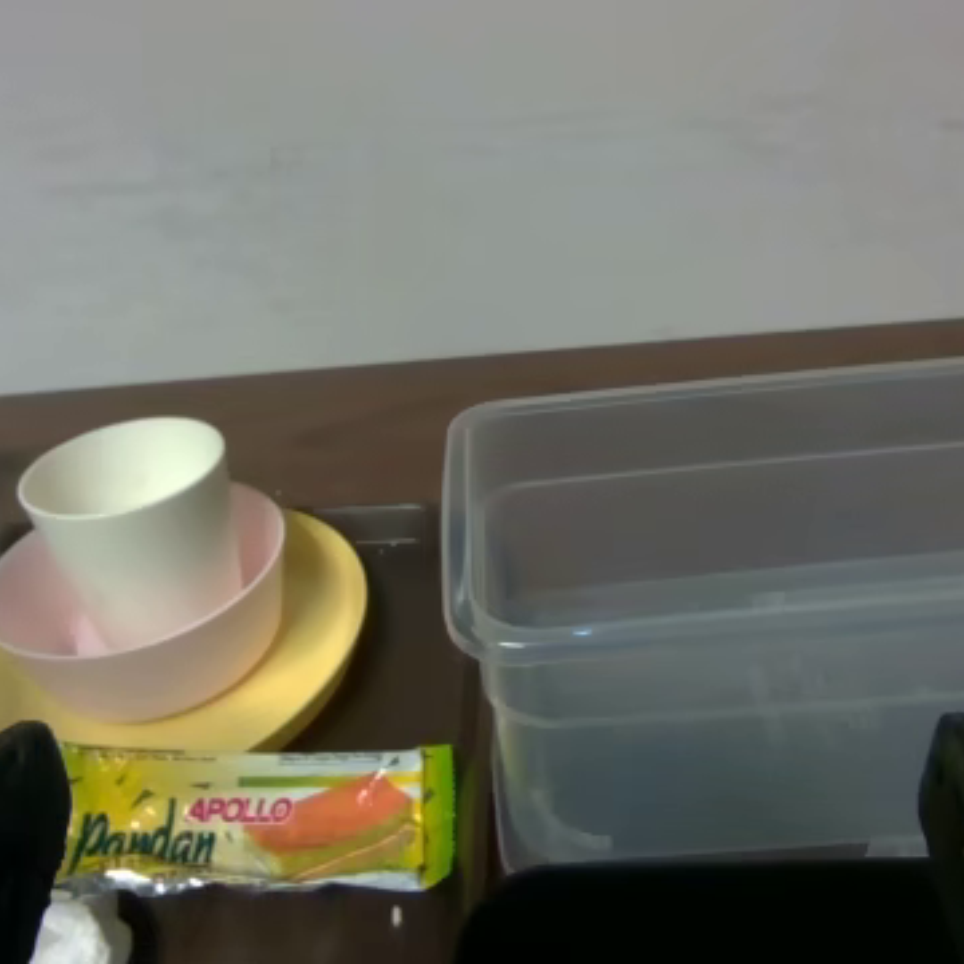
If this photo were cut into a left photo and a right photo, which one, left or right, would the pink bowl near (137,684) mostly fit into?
Left

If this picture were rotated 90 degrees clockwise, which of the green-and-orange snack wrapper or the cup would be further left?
The green-and-orange snack wrapper

